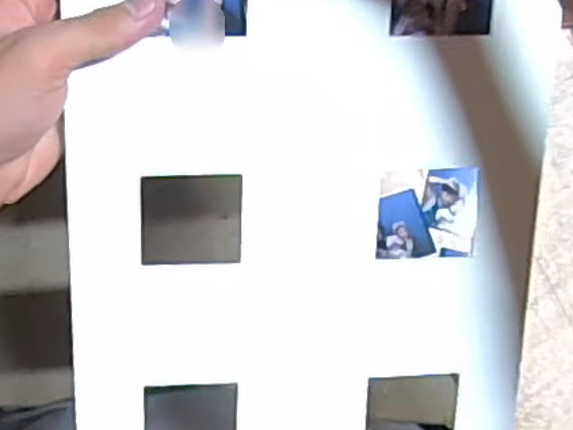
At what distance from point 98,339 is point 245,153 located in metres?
0.105

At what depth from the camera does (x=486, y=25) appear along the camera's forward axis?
0.353 meters

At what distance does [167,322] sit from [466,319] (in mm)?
137

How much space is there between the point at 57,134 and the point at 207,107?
64mm

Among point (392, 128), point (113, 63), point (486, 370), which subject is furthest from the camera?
point (486, 370)

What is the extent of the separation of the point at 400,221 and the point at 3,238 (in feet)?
0.908

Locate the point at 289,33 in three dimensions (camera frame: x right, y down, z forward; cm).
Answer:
(0.1, -7.5, 33.3)

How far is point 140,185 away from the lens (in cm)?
33.7

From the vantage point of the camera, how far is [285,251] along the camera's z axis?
1.178 ft

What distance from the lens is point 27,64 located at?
0.277 metres

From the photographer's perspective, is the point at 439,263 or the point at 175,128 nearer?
the point at 175,128

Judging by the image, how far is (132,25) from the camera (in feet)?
0.989

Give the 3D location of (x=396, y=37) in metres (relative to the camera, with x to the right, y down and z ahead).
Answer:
(0.045, -0.074, 0.342)

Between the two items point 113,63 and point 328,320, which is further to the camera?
point 328,320

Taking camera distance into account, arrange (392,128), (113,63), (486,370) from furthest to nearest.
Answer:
(486,370) > (392,128) > (113,63)

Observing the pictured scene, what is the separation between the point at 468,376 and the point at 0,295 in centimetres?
33.3

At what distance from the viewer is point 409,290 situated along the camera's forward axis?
1.231ft

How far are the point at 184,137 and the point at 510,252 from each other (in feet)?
0.520

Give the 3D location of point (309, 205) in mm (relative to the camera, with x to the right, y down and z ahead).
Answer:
(9, -4, 355)

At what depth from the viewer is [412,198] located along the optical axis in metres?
0.562

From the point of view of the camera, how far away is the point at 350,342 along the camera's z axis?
0.377 meters

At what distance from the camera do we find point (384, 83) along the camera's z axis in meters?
0.346

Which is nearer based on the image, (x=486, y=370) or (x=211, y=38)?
(x=211, y=38)
